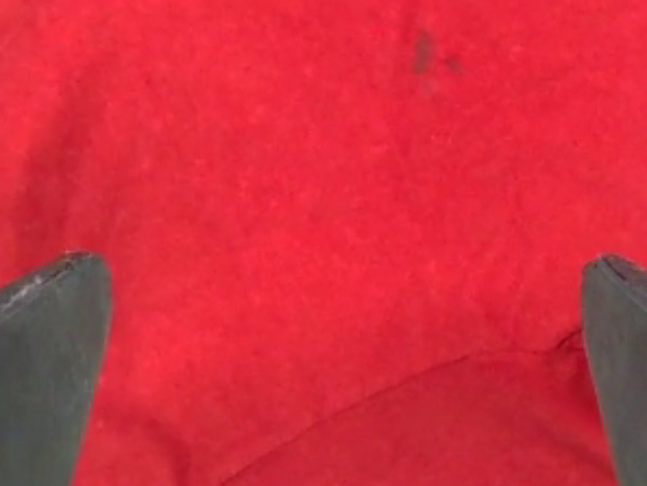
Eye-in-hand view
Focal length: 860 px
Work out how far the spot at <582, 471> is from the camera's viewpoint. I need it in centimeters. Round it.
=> ~32 centimeters
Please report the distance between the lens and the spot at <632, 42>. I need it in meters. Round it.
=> ~0.34 meters
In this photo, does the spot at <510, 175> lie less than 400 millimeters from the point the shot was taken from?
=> yes
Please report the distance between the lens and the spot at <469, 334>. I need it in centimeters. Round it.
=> ~33 centimeters
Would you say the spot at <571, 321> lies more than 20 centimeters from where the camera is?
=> yes
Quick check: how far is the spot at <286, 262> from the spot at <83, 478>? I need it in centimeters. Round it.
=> ~11 centimeters
